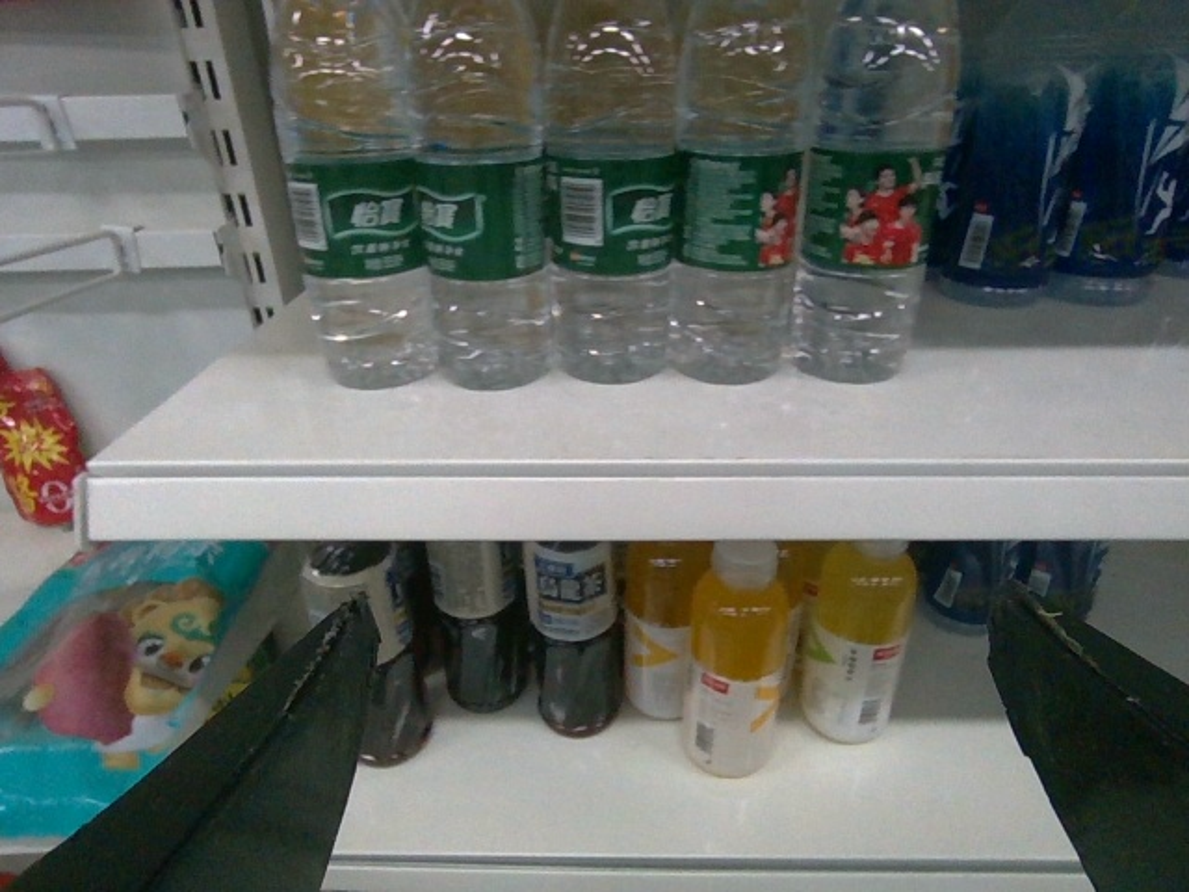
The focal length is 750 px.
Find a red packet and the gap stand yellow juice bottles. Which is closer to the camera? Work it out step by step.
Red packet: pixel (34, 448), depth: about 69.7 cm
Gap stand yellow juice bottles: pixel (738, 651), depth: about 47.1 cm
Comparison: 47.1 < 69.7
Answer: gap stand yellow juice bottles
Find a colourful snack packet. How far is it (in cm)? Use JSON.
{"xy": [112, 671], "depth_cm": 49.3}
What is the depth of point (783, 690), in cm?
58.0
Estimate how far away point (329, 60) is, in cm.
33.0
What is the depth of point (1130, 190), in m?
0.478
